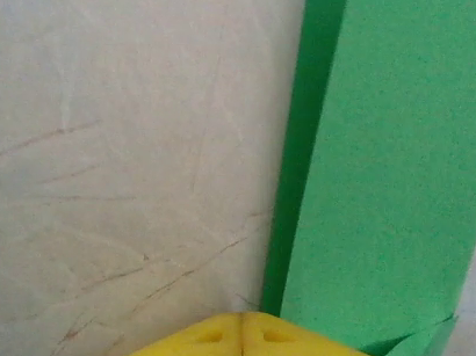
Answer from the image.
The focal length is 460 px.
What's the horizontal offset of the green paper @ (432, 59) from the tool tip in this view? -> 5.1 centimetres to the right
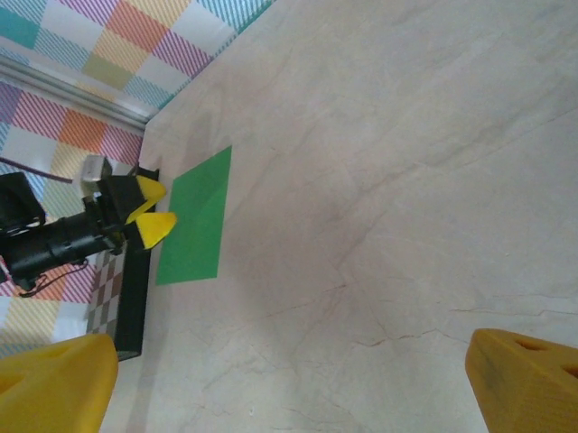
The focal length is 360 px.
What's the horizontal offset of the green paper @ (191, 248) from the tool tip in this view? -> 13.9 centimetres to the left
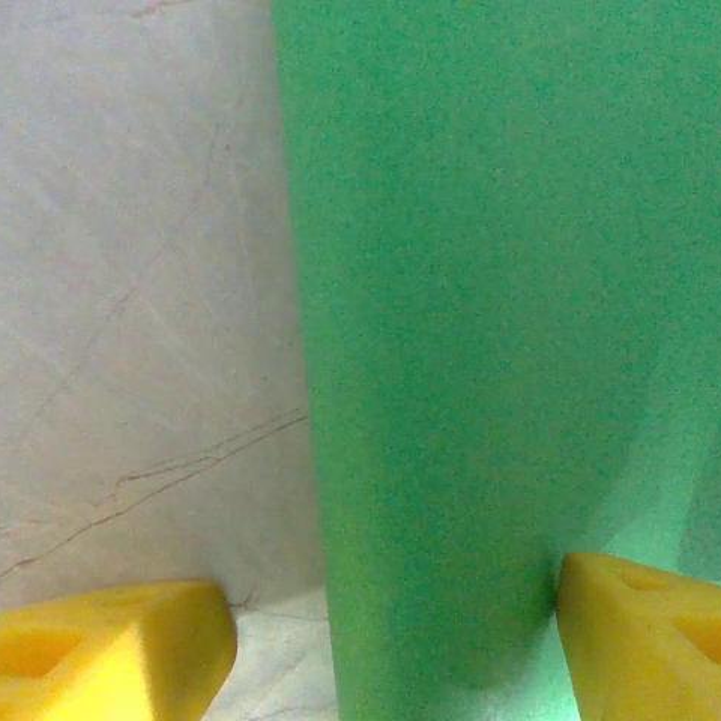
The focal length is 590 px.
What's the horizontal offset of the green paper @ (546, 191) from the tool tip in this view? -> 2.1 centimetres to the right
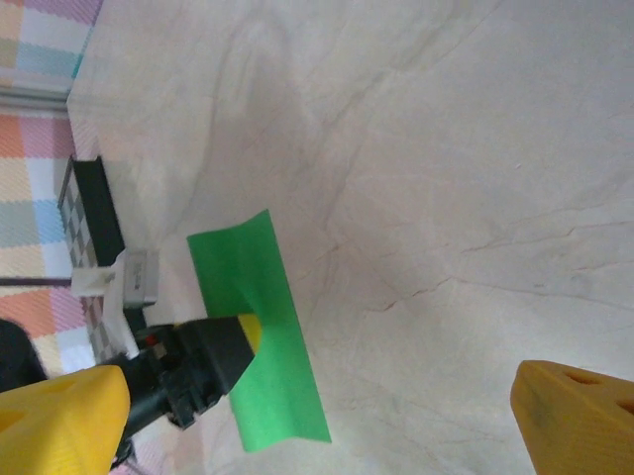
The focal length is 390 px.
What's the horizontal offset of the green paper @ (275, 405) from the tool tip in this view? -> 3.5 centimetres to the left
